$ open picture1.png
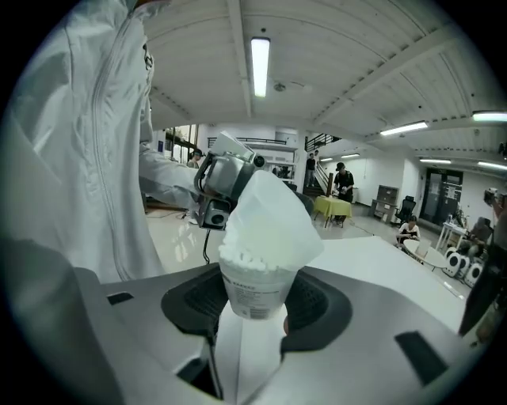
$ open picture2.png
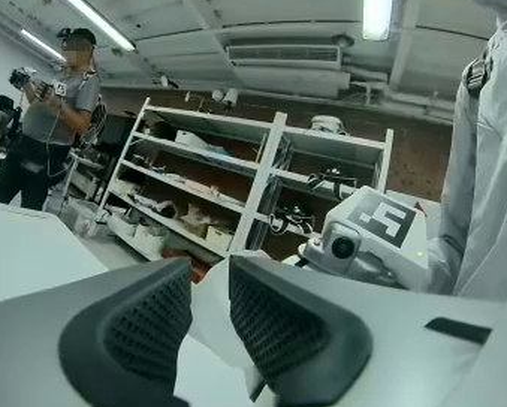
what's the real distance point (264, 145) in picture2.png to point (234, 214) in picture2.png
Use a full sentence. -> The distance separating point (264, 145) in picture2.png and point (234, 214) in picture2.png is roughly 0.93m.
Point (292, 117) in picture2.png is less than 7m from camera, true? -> Yep
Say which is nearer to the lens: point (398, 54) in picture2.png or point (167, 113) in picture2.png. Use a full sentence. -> Of point (398, 54) in picture2.png and point (167, 113) in picture2.png, the shallower in depth is point (398, 54) in picture2.png.
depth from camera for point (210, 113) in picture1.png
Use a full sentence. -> The camera is separated from point (210, 113) in picture1.png by 3.24m.
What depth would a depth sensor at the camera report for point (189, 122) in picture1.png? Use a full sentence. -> The depth at point (189, 122) in picture1.png is 3.33m.
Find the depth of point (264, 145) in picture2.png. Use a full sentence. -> Point (264, 145) in picture2.png lies at roughly 2.63m from the camera.
